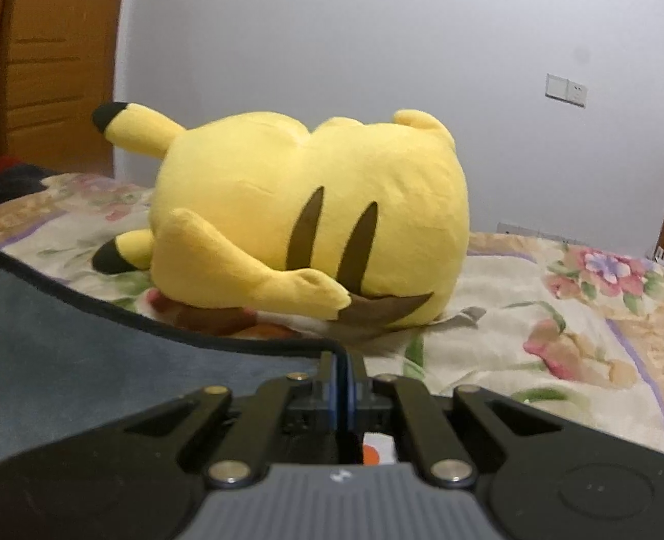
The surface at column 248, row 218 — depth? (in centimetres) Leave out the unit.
38

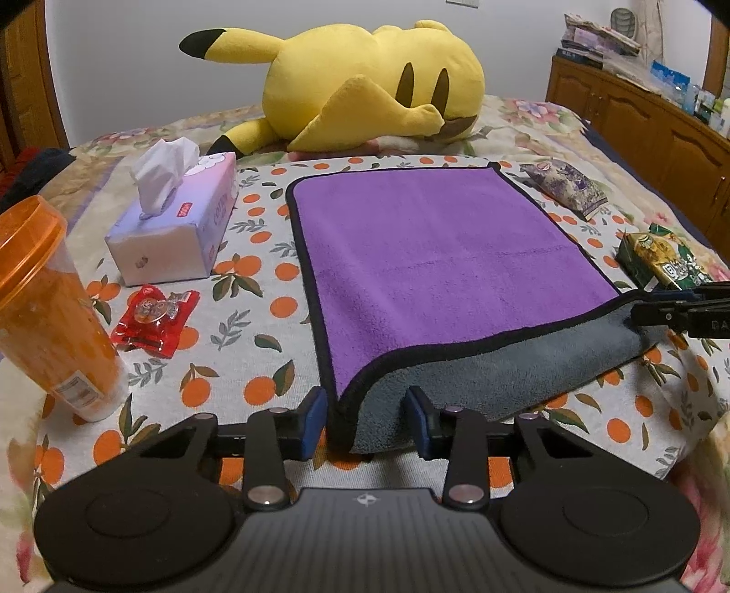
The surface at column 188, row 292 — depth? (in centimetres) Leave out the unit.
24

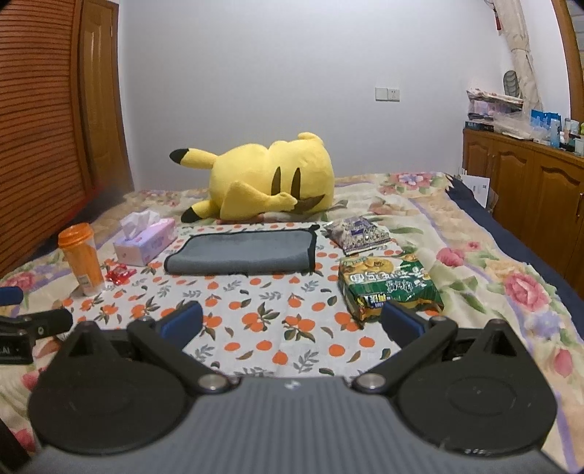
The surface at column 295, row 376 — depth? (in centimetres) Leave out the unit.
29

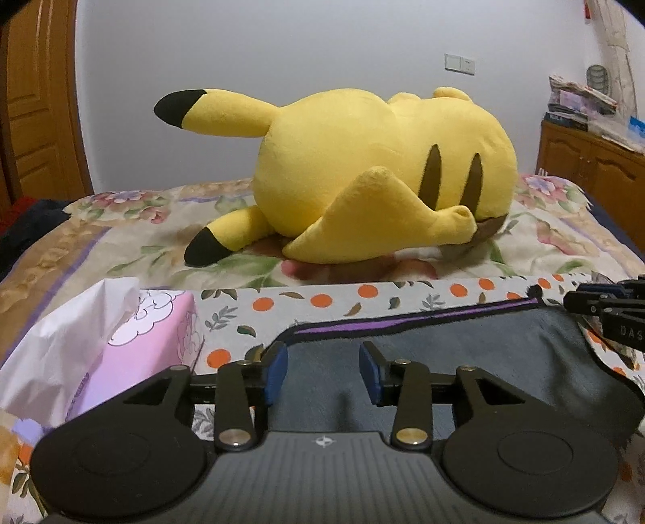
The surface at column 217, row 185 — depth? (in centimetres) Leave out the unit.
68

